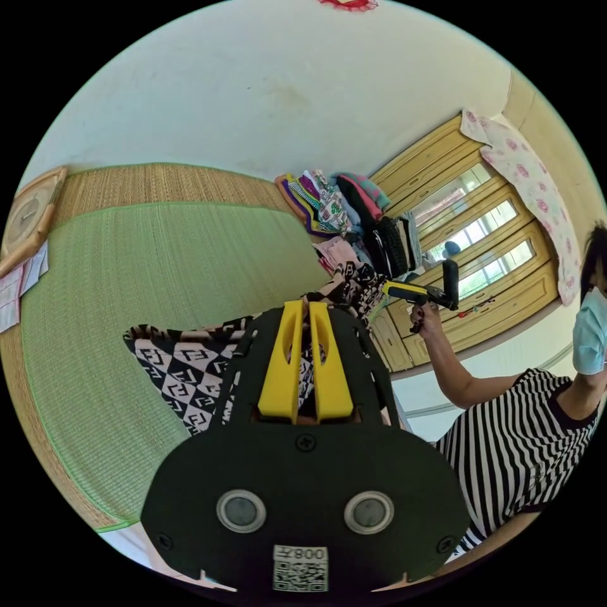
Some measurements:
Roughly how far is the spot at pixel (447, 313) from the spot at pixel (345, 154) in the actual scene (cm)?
153.7
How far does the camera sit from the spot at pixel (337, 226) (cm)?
87.5
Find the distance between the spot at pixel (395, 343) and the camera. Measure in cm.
167.4
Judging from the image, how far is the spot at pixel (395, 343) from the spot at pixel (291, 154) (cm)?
180.2
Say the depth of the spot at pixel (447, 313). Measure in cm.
131.8
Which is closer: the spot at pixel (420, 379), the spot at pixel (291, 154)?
spot at pixel (291, 154)
